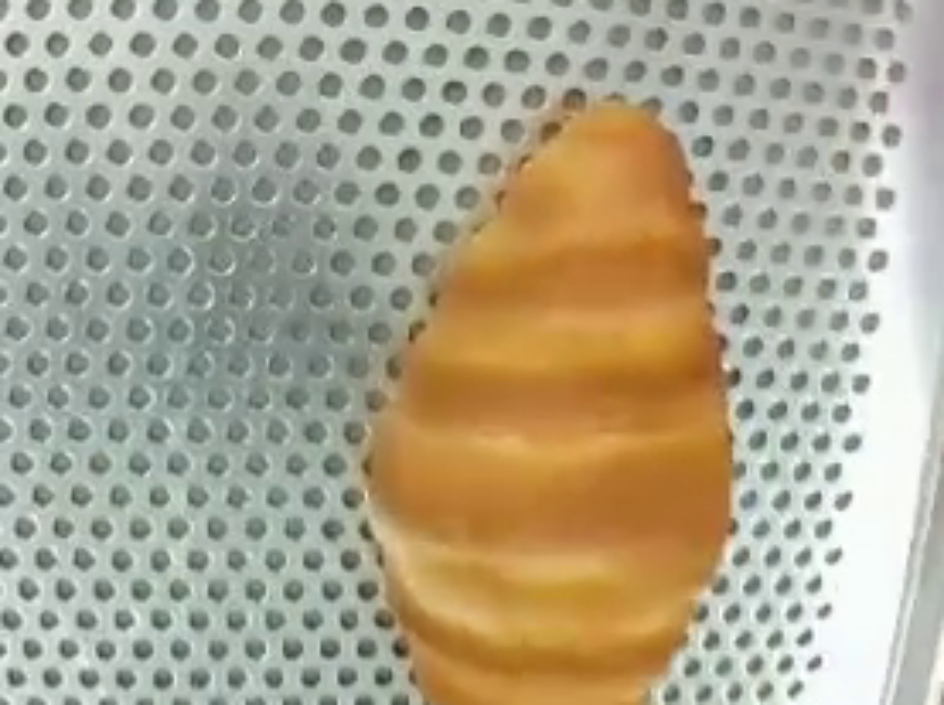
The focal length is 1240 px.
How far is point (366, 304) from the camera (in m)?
0.247
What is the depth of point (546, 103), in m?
0.238
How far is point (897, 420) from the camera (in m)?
0.270
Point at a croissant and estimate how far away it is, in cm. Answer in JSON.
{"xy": [553, 430], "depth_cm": 21.4}
